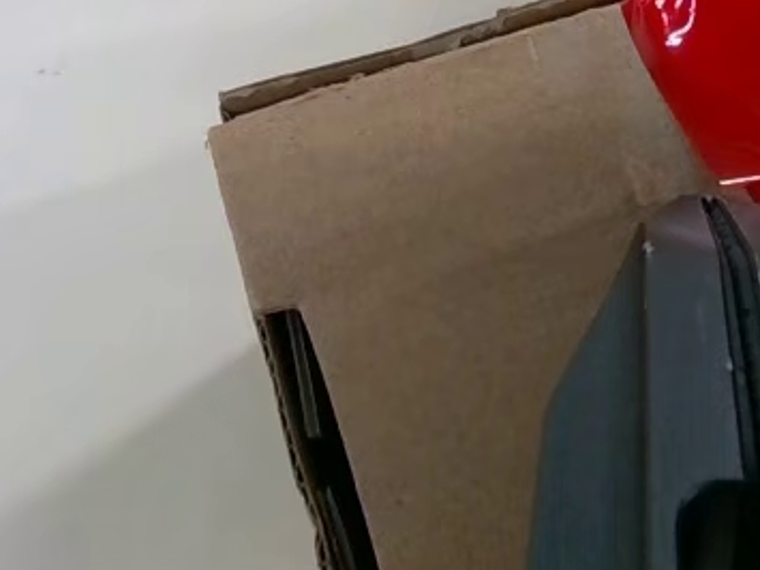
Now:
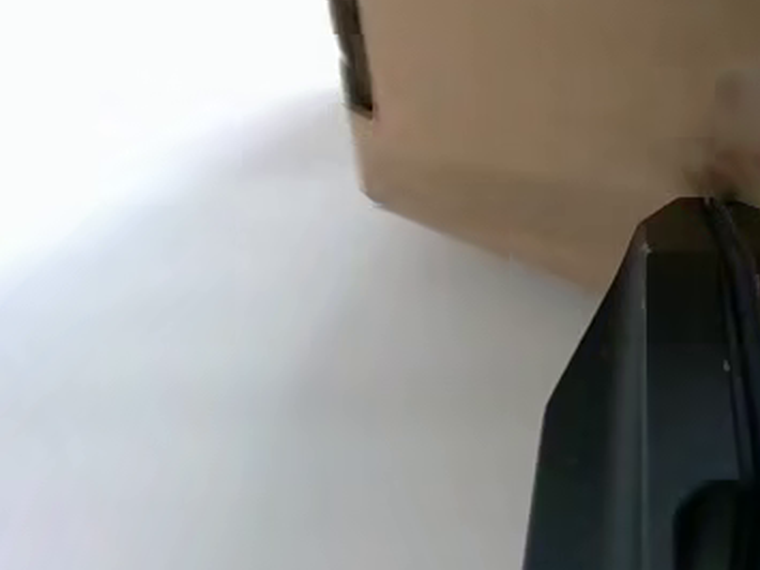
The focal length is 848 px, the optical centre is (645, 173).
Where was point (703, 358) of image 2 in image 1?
on the gripper
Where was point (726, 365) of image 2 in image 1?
on the gripper
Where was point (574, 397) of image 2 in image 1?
on the gripper
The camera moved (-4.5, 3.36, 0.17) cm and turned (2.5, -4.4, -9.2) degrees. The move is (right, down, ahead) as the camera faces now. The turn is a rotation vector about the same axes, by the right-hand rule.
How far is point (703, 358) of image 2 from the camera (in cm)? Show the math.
In image 1: it moves with the camera, so can't triangulate
Depth by eye ≈ 6.4 cm
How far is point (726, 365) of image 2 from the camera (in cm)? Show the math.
In image 1: it moves with the camera, so can't triangulate
Depth by eye ≈ 6.4 cm
